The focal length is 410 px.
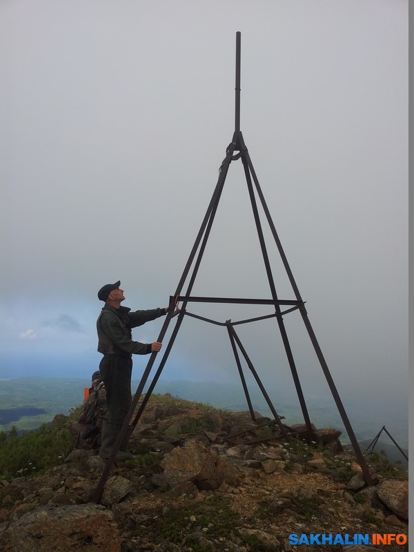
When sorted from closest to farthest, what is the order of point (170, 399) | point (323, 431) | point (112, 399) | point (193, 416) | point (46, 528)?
1. point (46, 528)
2. point (112, 399)
3. point (323, 431)
4. point (193, 416)
5. point (170, 399)

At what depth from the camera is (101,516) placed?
3826mm

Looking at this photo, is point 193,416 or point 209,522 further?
point 193,416

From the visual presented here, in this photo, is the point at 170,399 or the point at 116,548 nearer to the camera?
the point at 116,548

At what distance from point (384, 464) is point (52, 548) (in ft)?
16.9

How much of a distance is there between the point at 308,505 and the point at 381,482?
3.78ft

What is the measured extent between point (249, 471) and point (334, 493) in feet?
3.60

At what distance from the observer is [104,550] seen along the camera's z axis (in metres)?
3.71

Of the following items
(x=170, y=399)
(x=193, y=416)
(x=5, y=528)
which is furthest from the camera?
(x=170, y=399)

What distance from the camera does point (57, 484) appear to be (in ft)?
17.6

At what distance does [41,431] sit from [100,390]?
8.18 ft

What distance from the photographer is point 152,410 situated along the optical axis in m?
8.80

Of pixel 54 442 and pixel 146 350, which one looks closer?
pixel 146 350

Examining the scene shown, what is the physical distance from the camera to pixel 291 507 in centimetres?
461

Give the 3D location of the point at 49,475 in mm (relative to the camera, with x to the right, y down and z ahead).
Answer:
(-2248, 2848, 5777)

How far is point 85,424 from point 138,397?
2.21 m

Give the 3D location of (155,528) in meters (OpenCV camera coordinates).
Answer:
(-0.53, 2.62, 4.21)

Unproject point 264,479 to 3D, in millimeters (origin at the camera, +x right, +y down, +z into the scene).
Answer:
(762, 2697, 5359)

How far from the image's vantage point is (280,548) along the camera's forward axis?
3.89 metres

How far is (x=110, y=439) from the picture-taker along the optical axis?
227 inches

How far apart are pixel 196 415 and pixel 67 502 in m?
4.11

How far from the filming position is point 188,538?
3.95 m

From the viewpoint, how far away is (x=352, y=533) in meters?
4.30
